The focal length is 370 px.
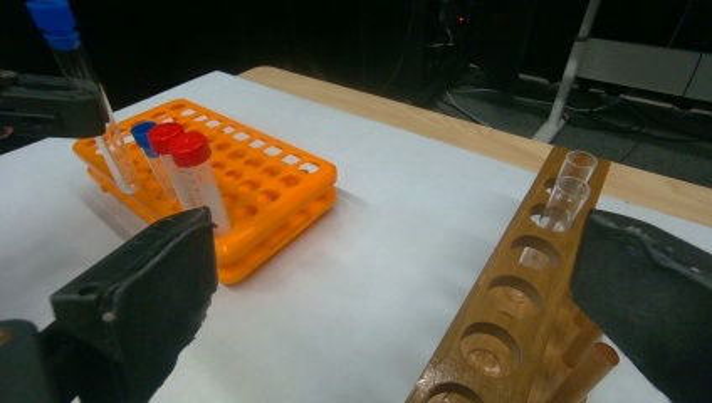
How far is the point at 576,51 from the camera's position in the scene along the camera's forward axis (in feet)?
4.515

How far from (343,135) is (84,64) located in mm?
276

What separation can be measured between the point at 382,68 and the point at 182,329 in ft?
5.306

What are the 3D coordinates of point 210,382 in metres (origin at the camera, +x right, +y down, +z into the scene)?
(-0.088, 0.110, 0.220)

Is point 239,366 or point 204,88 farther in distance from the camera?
point 204,88

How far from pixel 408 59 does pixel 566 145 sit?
2.474ft

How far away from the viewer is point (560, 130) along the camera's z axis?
160.7 centimetres

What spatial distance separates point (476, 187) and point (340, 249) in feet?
0.486

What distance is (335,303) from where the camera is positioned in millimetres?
259

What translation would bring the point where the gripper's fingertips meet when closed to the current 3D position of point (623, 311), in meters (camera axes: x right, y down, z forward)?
(0.045, 0.016, -0.040)

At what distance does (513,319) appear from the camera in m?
0.149

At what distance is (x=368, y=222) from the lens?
0.320 meters

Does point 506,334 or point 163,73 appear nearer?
point 506,334

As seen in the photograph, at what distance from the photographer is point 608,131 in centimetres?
158.5

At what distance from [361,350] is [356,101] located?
1.307ft

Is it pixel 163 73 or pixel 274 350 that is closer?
pixel 274 350

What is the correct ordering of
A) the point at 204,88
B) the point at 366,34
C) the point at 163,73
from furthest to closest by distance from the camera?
the point at 366,34
the point at 163,73
the point at 204,88

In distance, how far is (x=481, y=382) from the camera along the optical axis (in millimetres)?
132

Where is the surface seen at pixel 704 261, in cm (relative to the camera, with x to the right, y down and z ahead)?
(6.0, 1.0, 6.2)

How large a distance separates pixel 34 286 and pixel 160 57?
1.023m

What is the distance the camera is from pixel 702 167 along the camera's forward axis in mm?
1375

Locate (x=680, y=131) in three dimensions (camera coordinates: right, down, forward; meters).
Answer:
(1.399, -0.297, 1.558)

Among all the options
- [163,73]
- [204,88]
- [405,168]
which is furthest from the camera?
[163,73]

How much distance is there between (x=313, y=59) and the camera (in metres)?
1.634

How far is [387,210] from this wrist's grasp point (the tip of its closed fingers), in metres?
0.219

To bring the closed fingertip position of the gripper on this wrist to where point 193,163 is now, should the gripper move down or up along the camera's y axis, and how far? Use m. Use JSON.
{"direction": "up", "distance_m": 0.027}

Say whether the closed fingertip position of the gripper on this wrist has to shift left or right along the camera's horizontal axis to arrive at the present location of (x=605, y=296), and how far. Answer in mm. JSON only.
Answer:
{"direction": "right", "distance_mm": 44}
